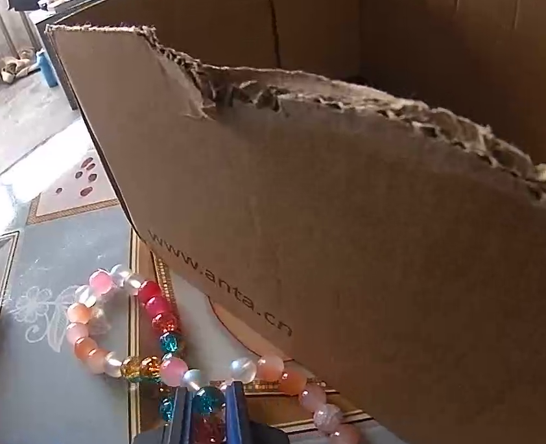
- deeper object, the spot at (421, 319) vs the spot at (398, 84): the spot at (398, 84)
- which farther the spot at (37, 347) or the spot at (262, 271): the spot at (37, 347)
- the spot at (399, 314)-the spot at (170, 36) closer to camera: the spot at (399, 314)
